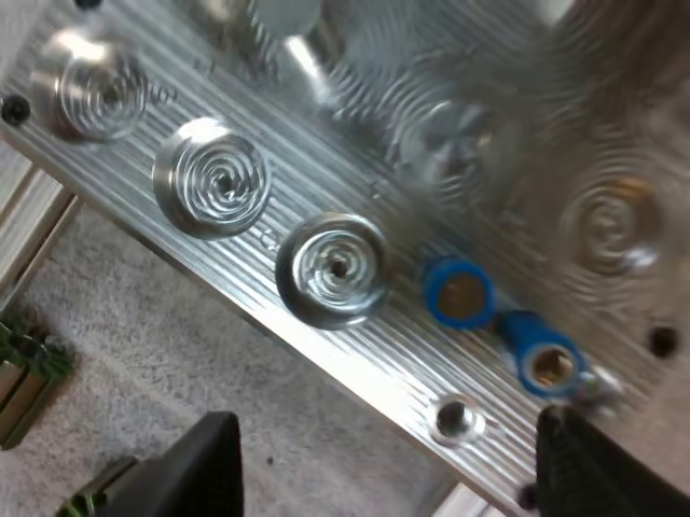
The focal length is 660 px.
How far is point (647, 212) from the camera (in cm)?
21.1
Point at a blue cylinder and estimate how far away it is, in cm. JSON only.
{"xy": [550, 363], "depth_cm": 20.9}
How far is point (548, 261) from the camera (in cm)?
21.5
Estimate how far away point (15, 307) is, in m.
0.28
